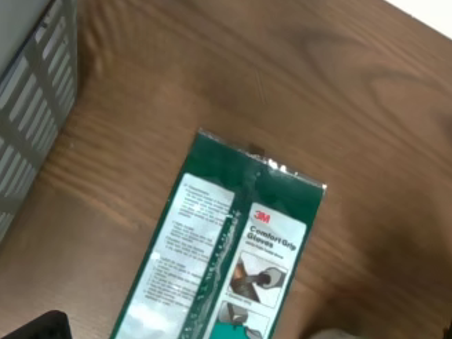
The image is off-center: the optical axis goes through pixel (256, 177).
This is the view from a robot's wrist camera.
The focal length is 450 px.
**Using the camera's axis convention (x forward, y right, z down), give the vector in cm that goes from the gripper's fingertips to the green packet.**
[29.9, -5.5, 10.1]

